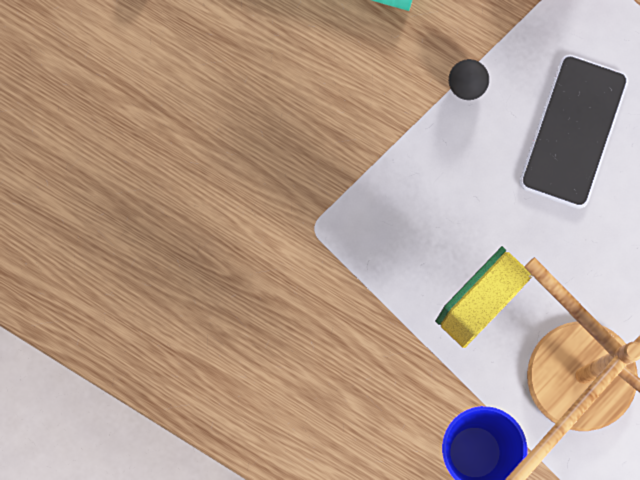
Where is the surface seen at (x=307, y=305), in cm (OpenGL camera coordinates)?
(-1.2, -6.3, -147.2)

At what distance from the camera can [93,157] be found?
149.7cm

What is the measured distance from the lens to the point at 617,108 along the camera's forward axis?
1494mm

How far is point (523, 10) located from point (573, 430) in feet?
1.359

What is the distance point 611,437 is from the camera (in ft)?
4.755

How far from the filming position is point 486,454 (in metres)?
1.280

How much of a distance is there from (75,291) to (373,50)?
0.373m

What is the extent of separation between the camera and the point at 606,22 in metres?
1.517

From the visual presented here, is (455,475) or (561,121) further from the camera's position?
(561,121)

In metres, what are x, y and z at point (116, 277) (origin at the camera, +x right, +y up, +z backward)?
(-0.195, -0.036, -1.477)

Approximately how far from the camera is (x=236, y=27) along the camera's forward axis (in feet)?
4.981

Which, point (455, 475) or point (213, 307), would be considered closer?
point (455, 475)

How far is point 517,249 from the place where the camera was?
1480 millimetres

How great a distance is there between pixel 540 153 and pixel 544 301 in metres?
0.143

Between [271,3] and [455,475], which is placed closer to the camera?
[455,475]

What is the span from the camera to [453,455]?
4.198ft

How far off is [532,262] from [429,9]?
37.5 centimetres
